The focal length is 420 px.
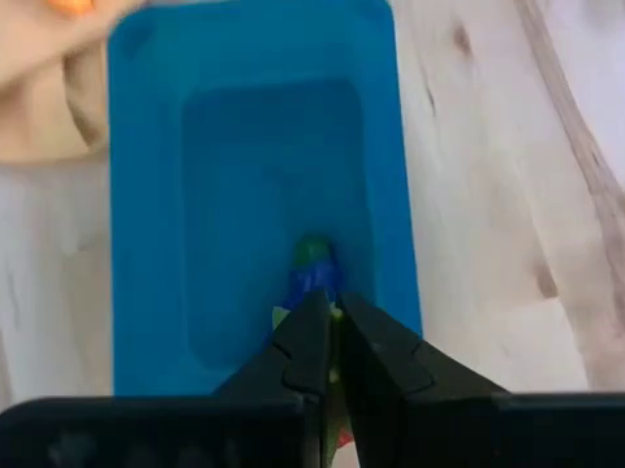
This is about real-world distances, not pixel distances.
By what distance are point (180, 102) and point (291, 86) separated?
64mm

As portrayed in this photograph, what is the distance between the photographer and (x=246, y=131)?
242 mm

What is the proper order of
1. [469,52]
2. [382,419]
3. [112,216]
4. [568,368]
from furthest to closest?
[469,52], [568,368], [112,216], [382,419]

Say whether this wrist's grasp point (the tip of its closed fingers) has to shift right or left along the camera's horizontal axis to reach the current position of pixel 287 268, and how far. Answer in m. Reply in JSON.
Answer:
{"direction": "left", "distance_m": 0.022}

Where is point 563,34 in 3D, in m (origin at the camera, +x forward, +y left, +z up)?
(0.241, -0.142, 0.113)

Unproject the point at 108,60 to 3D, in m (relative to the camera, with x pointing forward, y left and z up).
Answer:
(0.184, 0.090, 0.077)

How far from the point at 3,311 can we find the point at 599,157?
347 mm

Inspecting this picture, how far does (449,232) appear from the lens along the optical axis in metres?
0.232

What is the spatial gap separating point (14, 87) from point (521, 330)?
30.4 cm

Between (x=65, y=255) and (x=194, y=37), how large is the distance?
0.144 meters

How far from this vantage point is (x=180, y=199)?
23.8 centimetres

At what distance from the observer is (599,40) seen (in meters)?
0.239

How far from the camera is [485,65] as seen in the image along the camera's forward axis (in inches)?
9.49

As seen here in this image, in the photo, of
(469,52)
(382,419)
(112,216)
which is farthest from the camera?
(469,52)

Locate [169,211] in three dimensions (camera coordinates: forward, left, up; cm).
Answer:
(22.9, 7.8, 1.3)

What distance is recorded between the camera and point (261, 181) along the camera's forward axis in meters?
0.239

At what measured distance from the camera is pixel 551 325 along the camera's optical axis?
224 millimetres

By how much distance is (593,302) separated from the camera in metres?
0.225

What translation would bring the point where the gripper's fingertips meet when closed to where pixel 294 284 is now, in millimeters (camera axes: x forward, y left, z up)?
(110, 17, -8)

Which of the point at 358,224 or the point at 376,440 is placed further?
the point at 358,224

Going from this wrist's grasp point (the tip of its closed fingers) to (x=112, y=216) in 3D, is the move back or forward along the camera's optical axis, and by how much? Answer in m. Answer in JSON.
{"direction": "forward", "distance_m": 0.063}

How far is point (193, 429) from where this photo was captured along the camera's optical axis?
0.036 m

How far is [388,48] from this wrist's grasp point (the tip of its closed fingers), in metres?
0.126

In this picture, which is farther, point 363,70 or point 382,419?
point 363,70

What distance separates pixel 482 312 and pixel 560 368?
0.157 feet

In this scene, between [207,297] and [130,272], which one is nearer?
[130,272]

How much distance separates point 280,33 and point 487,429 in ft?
0.669
